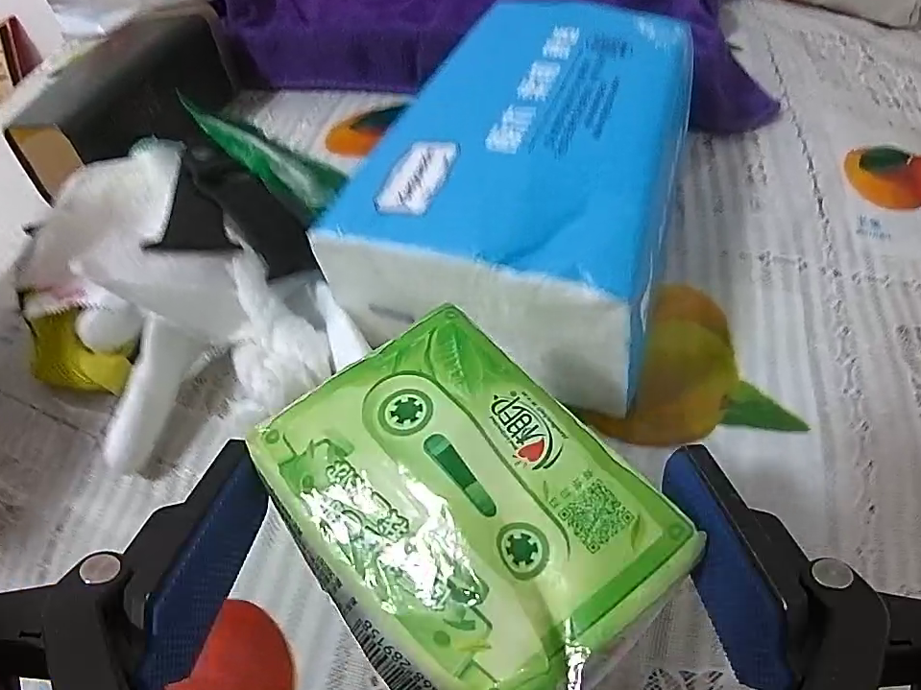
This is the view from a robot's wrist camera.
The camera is 15.5 cm above the tabletop.
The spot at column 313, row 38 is 3.3 cm above the tabletop.
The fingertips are 3.4 cm off the tabletop.
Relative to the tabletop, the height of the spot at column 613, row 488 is 5.7 cm.
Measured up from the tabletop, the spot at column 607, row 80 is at 5.9 cm.
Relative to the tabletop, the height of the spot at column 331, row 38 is 3.3 cm.
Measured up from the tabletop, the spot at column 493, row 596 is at 5.8 cm.
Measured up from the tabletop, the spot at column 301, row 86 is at 0.0 cm.
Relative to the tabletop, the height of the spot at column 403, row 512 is 6.1 cm.
